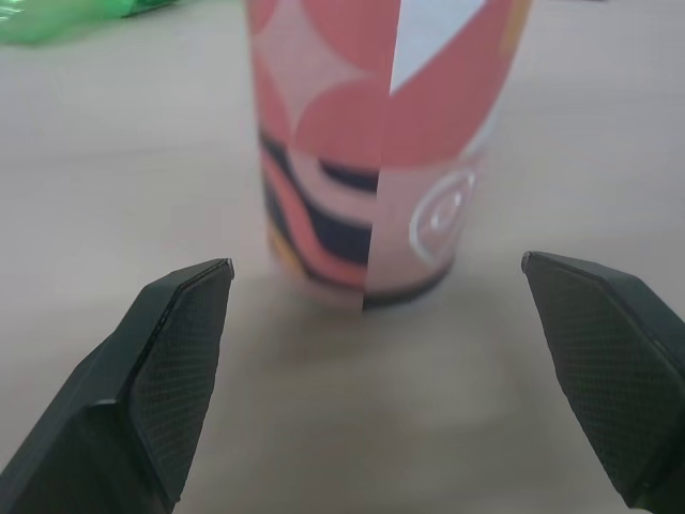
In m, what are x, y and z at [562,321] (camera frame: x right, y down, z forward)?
(0.045, 0.014, 0.086)

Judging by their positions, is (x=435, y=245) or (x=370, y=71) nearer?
(x=370, y=71)

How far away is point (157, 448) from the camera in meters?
0.06

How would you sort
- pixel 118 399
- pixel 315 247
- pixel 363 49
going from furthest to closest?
pixel 315 247, pixel 363 49, pixel 118 399

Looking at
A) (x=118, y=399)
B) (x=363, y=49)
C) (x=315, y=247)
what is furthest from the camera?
(x=315, y=247)

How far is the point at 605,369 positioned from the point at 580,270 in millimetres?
19

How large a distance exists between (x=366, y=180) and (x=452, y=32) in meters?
0.04

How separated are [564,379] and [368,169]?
0.202 ft

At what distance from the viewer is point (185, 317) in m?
0.07

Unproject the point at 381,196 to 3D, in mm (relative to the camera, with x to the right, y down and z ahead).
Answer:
(9, -14, 104)

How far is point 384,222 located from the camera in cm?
10.9

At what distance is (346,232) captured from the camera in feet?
0.36

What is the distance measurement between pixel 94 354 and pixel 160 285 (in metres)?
0.02

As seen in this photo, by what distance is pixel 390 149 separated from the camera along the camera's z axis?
0.10 metres

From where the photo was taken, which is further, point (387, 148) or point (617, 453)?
point (387, 148)

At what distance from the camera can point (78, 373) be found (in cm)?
6.1

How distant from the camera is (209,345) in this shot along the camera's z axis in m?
0.09

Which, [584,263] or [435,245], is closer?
[584,263]

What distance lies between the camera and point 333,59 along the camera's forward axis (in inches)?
3.31

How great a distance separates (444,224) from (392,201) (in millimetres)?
21

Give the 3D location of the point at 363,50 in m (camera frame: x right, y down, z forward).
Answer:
(0.004, -0.039, 0.082)

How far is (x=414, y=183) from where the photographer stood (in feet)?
0.34

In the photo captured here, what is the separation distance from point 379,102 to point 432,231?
0.137ft
